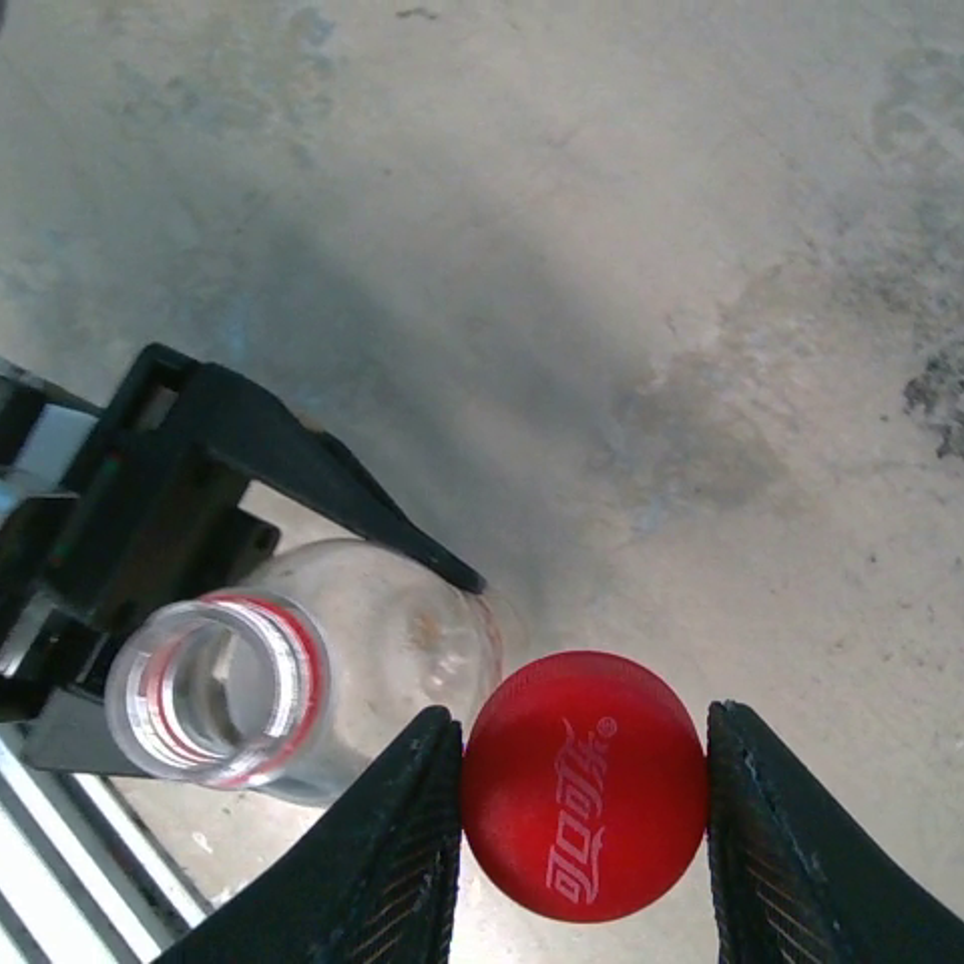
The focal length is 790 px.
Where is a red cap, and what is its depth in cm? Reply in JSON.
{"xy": [585, 784], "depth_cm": 9.3}
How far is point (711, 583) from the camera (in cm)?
35.2
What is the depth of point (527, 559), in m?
0.360
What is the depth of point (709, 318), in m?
0.376
